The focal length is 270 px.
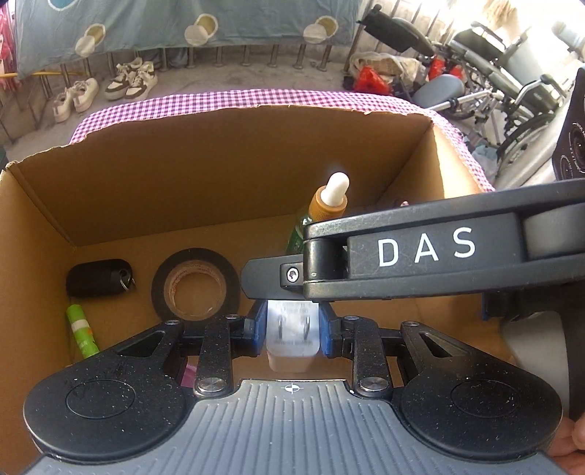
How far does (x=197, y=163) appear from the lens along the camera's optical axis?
0.159 meters

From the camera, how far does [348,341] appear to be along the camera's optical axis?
0.094 m

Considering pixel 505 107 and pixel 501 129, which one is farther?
pixel 501 129

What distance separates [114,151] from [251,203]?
0.361 feet

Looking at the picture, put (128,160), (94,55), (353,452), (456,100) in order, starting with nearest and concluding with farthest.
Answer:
1. (353,452)
2. (128,160)
3. (456,100)
4. (94,55)

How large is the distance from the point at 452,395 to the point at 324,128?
0.156 metres

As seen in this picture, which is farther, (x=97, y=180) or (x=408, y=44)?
(x=408, y=44)

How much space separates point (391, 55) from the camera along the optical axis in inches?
41.86

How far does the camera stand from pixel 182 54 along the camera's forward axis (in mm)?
1035

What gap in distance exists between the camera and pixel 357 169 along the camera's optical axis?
204mm

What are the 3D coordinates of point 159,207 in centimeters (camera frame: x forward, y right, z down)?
(18.2, -9.7, -2.4)

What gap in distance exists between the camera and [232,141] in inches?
6.03

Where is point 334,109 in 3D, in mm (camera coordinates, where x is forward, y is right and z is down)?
(151, 25, -79)

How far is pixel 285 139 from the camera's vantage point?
162 mm

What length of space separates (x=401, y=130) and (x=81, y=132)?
1.171 feet

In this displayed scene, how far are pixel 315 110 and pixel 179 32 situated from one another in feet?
4.161

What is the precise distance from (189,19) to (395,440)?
1.393m

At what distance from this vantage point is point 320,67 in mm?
1292

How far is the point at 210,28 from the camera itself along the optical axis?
0.931 metres

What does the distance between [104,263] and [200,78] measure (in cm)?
123.8

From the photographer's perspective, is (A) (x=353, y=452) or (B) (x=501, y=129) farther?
(B) (x=501, y=129)

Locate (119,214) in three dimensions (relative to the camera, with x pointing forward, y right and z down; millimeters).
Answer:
(173, -128, -20)

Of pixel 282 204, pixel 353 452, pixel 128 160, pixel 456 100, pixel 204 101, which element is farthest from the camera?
pixel 456 100
